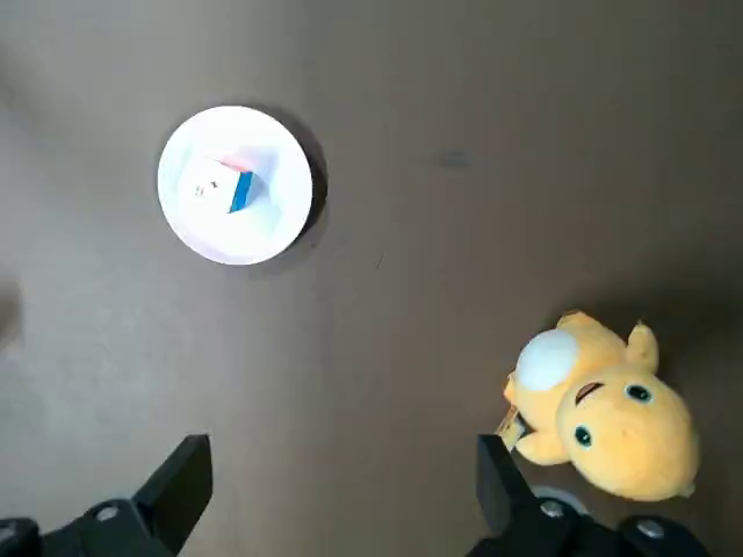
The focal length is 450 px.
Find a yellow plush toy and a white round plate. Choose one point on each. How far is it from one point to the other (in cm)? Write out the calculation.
Yellow plush toy: pixel (594, 403), depth: about 38.8 cm
White round plate: pixel (233, 225), depth: about 55.2 cm
Gap in the image plane: about 40.3 cm
Depth gap = 55.2 - 38.8 = 16.4 cm
Distance = sqrt(gap in the image plane^2 + depth gap^2) = sqrt(40.3^2 + 16.4^2) = 43.5 cm
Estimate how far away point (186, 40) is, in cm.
51.8
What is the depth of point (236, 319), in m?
0.580
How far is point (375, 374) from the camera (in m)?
0.590
